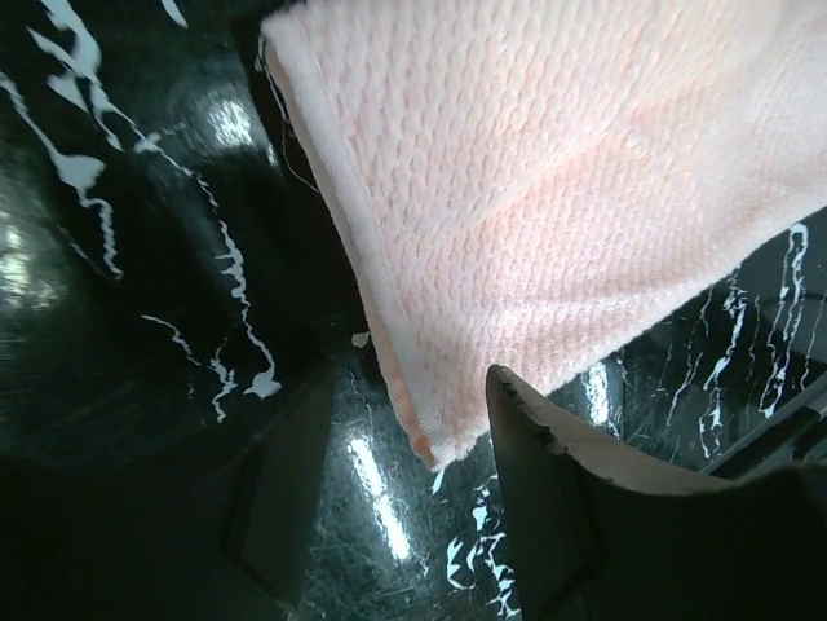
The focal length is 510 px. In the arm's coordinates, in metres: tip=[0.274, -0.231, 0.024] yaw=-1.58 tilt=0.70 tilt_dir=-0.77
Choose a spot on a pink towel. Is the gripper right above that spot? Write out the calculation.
Pink towel: pixel (540, 171)
Where the gripper would land: (408, 380)
Error right in the image: about 0.041 m
Error up in the image: about 0.058 m
Image right, in the arm's axes = (cos(yaw), sin(yaw)) = (cos(-1.58), sin(-1.58)) = (-0.009, -1.000)
Image up, in the arm's axes = (-sin(yaw), cos(yaw)) = (1.000, -0.009)
Move = error right * image right + error up * image up = 0.041 * (-0.009, -1.000) + 0.058 * (1.000, -0.009) = (0.058, -0.042) m
Goal = tip + move = (0.274, -0.231) + (0.058, -0.042) = (0.332, -0.273) m
Distance to move = sqrt(0.058^2 + (-0.042)^2) = 0.072 m
Lined up (within 0.02 m)? 0.072 >= 0.02, so no
